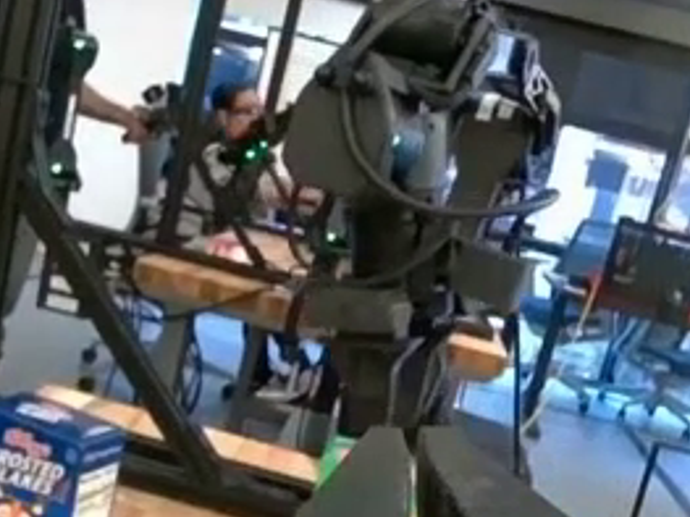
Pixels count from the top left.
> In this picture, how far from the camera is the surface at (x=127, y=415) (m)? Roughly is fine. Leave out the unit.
0.8
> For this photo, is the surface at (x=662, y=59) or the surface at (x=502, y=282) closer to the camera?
surface at (x=502, y=282)
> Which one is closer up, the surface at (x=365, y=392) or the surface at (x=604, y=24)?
surface at (x=365, y=392)
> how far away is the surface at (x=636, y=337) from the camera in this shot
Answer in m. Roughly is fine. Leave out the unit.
4.0
